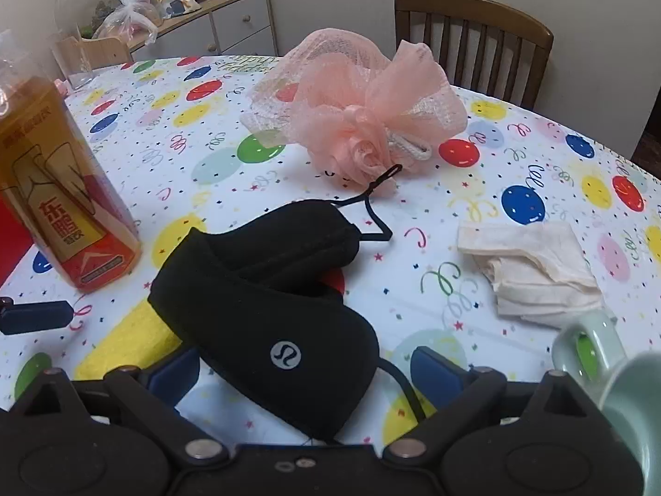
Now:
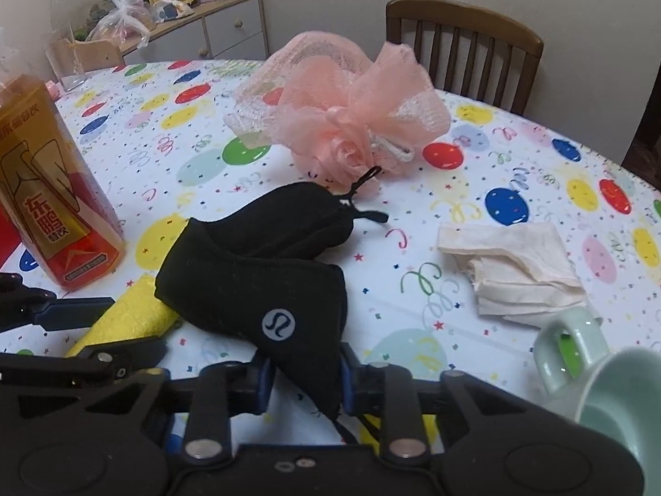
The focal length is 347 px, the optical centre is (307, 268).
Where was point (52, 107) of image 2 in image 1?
[63, 108]
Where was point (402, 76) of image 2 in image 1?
[419, 74]
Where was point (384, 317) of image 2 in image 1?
[404, 317]
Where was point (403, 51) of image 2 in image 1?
[420, 50]
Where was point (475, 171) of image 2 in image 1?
[491, 168]
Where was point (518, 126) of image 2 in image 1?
[531, 122]
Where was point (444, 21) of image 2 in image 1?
[453, 14]
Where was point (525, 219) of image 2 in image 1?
[541, 217]
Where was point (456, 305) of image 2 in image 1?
[476, 305]
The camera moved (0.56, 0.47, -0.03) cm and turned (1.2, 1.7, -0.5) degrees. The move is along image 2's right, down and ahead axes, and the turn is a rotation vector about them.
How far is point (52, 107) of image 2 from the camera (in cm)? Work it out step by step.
In image 1: (63, 108)
Lens distortion: too large to triangulate
Depth ≈ 14.3 cm
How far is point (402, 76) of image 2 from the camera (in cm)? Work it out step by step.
In image 1: (419, 74)
Lens distortion: too large to triangulate
Depth ≈ 18.5 cm
